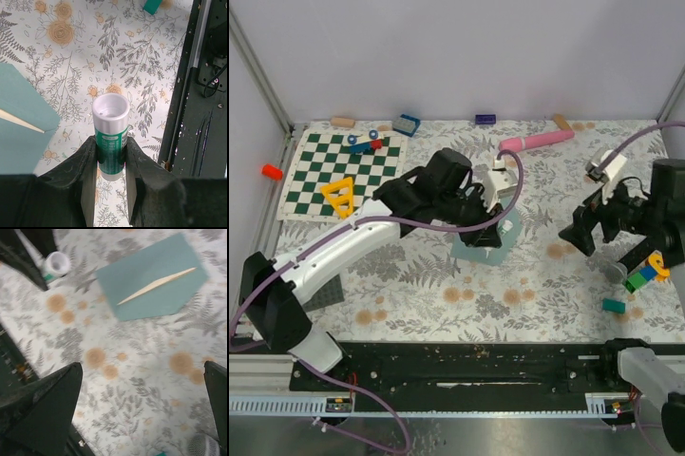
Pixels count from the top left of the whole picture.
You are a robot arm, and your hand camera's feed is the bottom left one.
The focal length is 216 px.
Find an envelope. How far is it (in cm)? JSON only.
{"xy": [152, 276], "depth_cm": 46.7}
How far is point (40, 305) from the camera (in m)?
0.457
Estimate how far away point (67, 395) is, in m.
0.122
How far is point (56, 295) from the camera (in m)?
0.461
